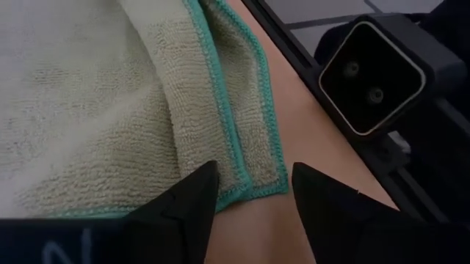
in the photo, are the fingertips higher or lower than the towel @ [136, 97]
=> lower
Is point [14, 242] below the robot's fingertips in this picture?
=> yep
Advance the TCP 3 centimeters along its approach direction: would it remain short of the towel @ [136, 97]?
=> nope
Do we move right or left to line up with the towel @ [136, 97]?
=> left
